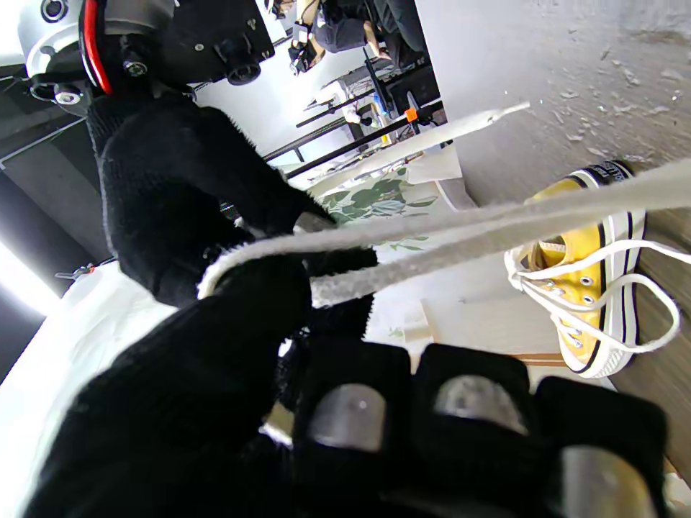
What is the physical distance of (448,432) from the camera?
0.211ft

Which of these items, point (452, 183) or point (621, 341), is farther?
point (452, 183)

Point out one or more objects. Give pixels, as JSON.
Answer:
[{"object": "flat white lace", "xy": [510, 223]}]

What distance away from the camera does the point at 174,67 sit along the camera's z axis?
0.187 m

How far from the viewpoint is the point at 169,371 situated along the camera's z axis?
6.4 cm

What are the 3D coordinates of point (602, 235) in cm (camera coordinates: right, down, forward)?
(17.6, -1.6, 26.9)

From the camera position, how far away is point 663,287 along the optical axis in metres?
0.271

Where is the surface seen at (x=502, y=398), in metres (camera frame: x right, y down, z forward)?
(0.028, 0.025, 0.069)

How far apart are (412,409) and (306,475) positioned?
0.022 meters

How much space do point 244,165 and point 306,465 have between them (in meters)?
0.109

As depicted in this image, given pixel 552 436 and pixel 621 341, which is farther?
pixel 621 341

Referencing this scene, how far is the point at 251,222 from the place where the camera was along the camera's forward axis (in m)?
0.142

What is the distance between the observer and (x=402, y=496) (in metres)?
0.063

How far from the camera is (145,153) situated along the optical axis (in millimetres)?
149

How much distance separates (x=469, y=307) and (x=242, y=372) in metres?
0.531

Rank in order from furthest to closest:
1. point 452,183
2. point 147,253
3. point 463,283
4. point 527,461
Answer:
point 452,183, point 463,283, point 147,253, point 527,461

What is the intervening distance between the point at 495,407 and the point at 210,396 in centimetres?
4.9

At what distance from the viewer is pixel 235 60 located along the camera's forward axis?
187mm
